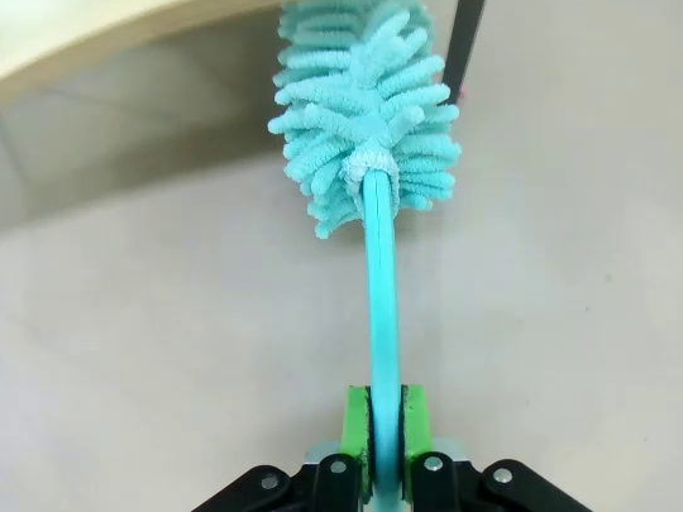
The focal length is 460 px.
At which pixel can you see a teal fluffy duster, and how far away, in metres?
(363,99), 0.160 metres

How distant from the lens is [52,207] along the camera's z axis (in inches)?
11.80

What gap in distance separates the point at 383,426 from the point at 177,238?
20.8cm

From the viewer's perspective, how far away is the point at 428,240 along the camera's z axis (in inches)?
10.93

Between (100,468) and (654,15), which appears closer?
(100,468)

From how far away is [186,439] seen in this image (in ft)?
0.865

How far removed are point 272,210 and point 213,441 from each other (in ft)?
0.496

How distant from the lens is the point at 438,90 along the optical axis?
0.157 metres

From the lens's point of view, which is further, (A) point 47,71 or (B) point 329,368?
(B) point 329,368

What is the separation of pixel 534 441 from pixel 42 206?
389mm

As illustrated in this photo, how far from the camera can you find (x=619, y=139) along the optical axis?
0.284 m

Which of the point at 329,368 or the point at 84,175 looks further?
the point at 84,175

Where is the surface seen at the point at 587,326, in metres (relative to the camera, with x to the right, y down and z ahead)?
(0.159, 0.045, 0.263)

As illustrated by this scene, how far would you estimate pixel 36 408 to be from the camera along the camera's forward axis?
0.888 feet

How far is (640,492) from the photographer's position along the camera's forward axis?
239 mm

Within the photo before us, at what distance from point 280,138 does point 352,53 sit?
139 mm

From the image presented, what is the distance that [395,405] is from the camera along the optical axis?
134mm

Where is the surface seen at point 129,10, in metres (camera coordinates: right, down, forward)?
(-0.076, -0.087, 0.134)
